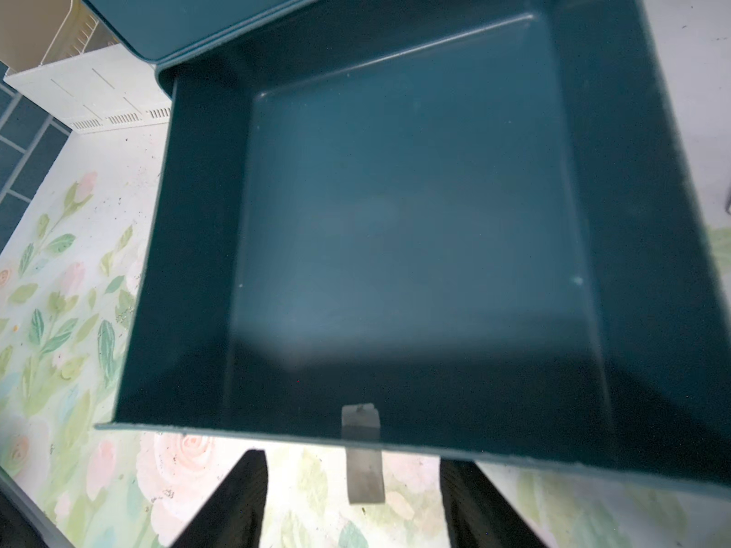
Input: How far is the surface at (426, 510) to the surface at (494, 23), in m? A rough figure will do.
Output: 0.25 metres
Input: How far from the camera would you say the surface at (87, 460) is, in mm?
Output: 257 millimetres
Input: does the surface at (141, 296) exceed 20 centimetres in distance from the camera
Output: nope
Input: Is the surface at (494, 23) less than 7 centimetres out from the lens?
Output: nope
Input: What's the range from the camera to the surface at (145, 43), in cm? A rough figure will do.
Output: 12 centimetres
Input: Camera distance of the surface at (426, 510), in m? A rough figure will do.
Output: 0.18 metres
